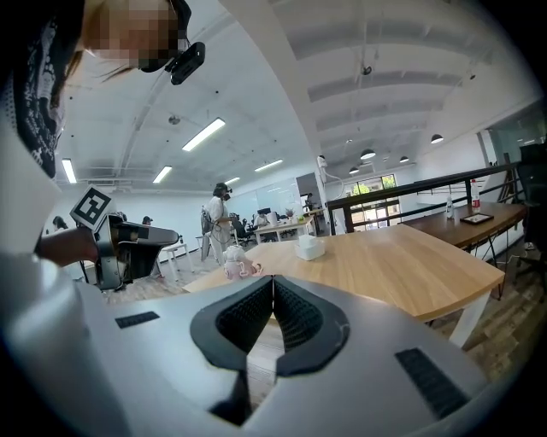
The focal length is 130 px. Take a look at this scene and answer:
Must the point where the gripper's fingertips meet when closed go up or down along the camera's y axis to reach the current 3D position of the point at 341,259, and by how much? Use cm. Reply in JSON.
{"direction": "down", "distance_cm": 14.8}

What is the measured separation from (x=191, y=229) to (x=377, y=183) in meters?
8.519

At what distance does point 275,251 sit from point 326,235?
297.4 centimetres

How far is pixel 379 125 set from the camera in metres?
3.349

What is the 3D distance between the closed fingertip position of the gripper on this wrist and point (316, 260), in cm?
55.3

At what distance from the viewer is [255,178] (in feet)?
19.875

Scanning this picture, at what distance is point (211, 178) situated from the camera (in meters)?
6.457

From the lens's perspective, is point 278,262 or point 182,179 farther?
point 182,179

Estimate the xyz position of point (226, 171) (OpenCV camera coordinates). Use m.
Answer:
(-2.479, -2.276, 6.273)

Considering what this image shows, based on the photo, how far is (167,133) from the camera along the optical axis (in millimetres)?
2539

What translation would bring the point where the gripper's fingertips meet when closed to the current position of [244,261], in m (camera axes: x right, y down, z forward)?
(-0.106, 0.127, 0.371)

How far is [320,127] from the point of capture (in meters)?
3.791

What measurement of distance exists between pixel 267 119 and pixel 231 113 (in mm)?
1077

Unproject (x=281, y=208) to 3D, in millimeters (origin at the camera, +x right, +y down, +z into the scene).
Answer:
(331, -286, 5690)

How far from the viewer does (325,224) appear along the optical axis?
5.179 meters

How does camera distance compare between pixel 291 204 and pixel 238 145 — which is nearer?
pixel 238 145

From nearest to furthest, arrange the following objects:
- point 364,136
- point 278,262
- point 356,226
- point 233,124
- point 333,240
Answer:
point 278,262 → point 333,240 → point 356,226 → point 233,124 → point 364,136

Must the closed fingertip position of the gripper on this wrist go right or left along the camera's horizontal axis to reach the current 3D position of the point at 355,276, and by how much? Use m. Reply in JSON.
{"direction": "right", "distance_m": 0.287}

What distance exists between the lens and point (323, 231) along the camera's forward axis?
4.013 metres

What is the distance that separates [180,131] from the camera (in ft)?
8.850

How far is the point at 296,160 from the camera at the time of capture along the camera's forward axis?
5465mm

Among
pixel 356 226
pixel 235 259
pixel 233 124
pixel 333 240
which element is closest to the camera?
pixel 235 259

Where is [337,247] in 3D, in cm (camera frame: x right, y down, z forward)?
(36.3, 18.5, 69.3)

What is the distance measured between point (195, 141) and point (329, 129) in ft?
13.816

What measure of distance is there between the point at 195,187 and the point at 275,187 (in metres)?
3.786

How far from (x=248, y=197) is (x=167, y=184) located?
3647 mm

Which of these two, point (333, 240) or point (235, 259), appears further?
point (333, 240)
